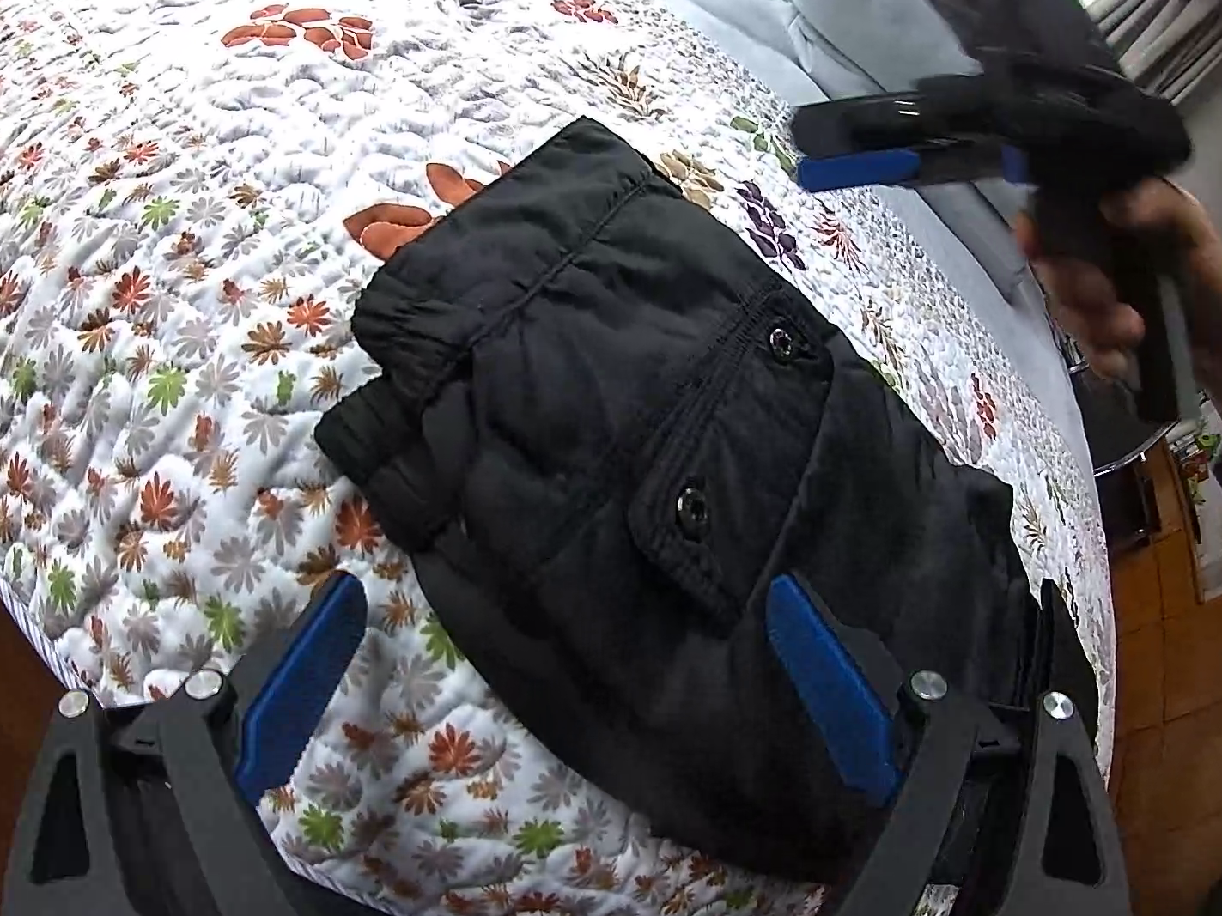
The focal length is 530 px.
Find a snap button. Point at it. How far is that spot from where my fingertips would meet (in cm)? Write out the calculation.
Where the fingertips would meet: pixel (566, 575), depth ≈ 13.1 cm
Snap button: pixel (694, 517), depth ≈ 12.2 cm
Ahead = object depth − fingertip depth = 12.2 − 13.1 = -0.9 cm
Right of the fingertips ≈ 3.0 cm
Down from the fingertips ≈ -1.6 cm
Straight-line distance = √(ahead² + right² + down²) = √((-0.9)² + 3.0² + (-1.6)²) = 3.5 cm
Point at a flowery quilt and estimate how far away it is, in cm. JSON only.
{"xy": [155, 160], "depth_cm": 12.3}
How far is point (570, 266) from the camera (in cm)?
14.0
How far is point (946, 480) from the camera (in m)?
0.23
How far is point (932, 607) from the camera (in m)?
0.18
